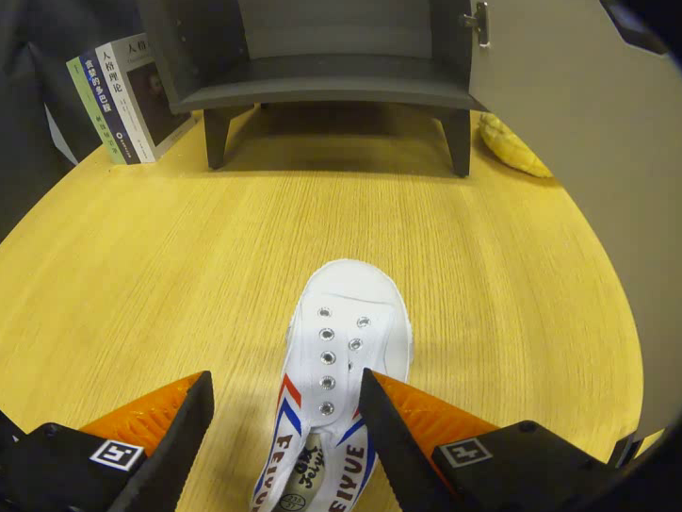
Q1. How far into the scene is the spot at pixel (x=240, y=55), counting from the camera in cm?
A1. 39.0 centimeters

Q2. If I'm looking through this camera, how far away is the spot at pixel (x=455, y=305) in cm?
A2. 22.6 centimeters

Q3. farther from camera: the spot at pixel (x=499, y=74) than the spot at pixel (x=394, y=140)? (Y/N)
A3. N

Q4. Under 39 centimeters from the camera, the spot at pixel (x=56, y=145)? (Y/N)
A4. N

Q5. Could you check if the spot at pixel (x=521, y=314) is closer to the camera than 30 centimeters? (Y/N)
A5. Y

